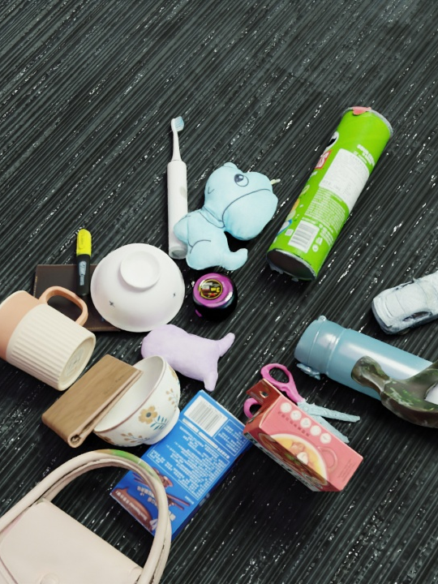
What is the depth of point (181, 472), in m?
0.828
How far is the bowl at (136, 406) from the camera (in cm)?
84.8
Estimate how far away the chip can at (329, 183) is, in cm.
94.3
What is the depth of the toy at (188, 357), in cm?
89.6
